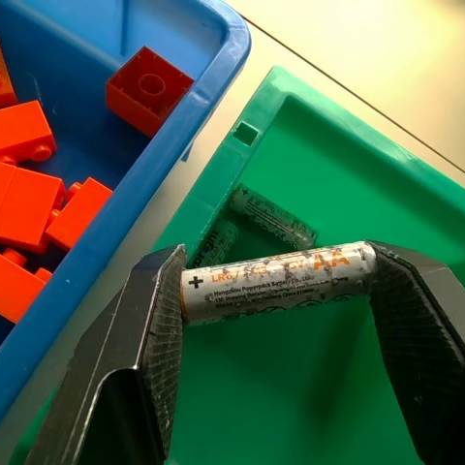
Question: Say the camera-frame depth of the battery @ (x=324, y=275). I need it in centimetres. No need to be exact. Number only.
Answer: 9

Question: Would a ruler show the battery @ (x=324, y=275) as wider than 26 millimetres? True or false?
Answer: False.

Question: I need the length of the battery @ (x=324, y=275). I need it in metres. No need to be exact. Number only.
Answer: 0.05

